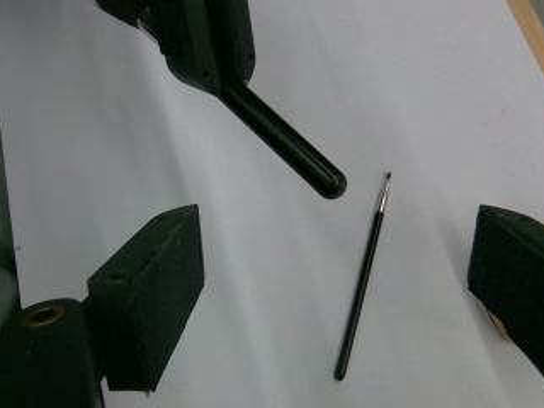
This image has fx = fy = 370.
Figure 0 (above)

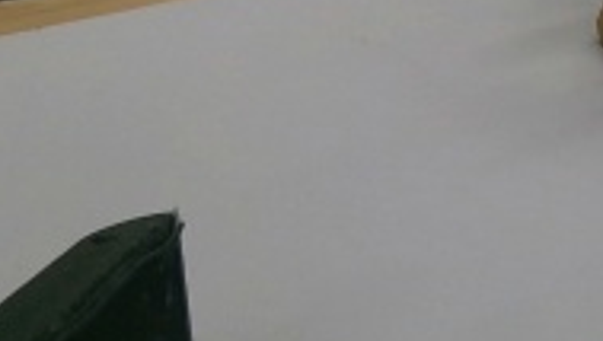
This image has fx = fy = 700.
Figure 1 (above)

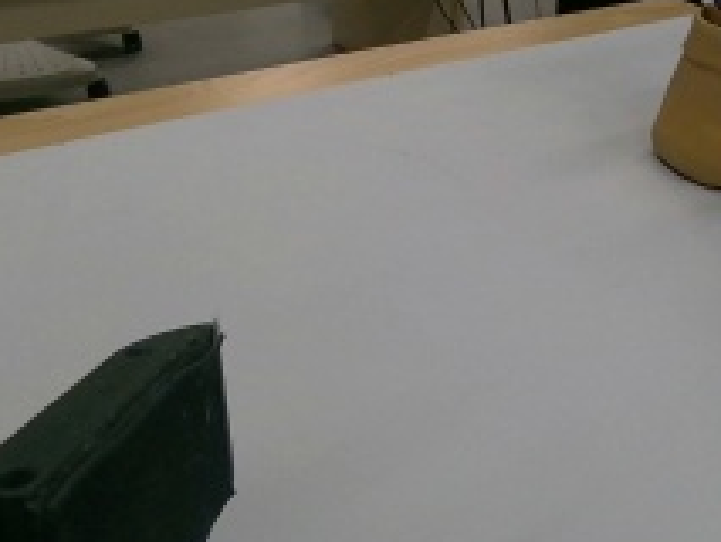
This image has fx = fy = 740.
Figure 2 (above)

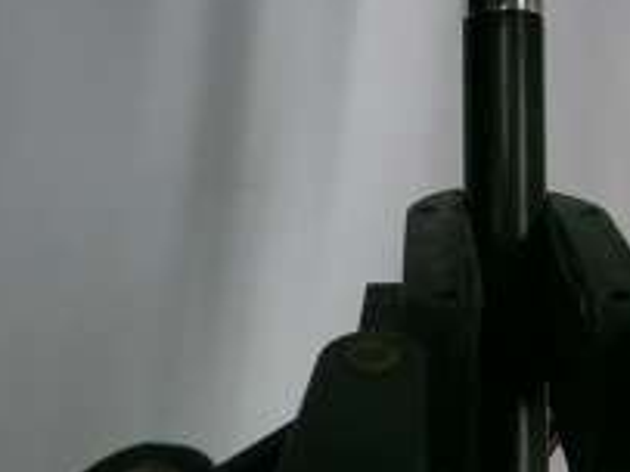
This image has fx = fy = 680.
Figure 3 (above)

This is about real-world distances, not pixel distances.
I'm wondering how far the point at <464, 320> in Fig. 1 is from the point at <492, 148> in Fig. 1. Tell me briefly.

About 10.7 cm apart.

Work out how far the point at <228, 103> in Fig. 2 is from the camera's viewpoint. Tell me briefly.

It's about 49.9 cm away.

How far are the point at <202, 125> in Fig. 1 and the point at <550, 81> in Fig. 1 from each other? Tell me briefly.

Roughly 18.3 cm.

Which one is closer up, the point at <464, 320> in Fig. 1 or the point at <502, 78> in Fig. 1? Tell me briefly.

the point at <464, 320> in Fig. 1

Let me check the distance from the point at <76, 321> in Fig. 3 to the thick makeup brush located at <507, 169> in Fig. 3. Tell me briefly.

Best guess: 11.3 cm.

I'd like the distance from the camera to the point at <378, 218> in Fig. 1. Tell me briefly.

Close to 27.9 cm.

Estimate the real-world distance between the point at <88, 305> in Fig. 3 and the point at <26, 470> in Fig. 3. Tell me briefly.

Close to 3.6 cm.

